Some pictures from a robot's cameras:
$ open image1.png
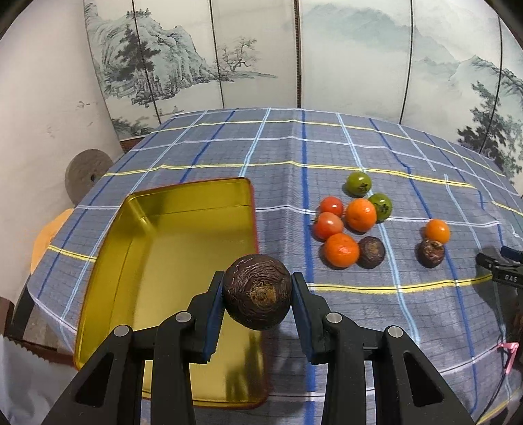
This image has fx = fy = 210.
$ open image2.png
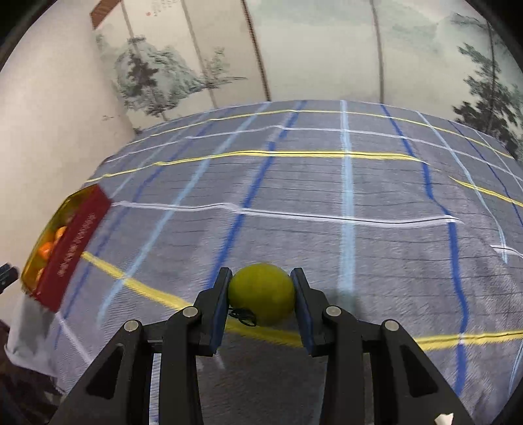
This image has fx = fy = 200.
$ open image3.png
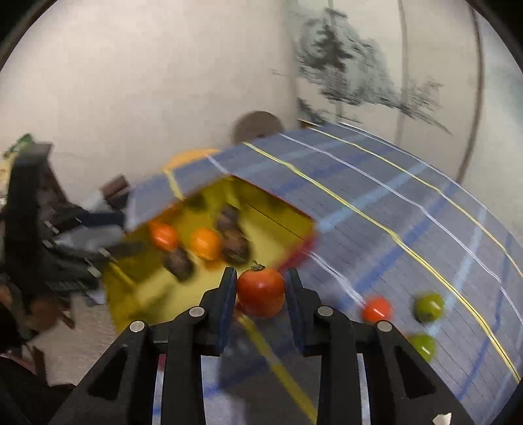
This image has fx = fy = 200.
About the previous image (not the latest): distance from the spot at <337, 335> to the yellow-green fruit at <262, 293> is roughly 43 mm
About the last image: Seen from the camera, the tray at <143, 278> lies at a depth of 235 mm.
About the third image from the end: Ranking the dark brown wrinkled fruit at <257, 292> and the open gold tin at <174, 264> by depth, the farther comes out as the open gold tin.
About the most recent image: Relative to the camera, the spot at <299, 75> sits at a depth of 1308 mm.
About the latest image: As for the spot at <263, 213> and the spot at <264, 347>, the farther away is the spot at <263, 213>.
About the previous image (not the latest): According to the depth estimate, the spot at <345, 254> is 147 mm from the camera.
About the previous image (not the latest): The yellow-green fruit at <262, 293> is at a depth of 93 mm.
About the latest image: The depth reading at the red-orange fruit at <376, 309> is 153 mm.
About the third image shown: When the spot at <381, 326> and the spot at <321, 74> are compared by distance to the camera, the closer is the spot at <381, 326>.
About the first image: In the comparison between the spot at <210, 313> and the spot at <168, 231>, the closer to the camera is the spot at <210, 313>.
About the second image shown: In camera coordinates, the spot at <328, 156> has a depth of 242 mm.
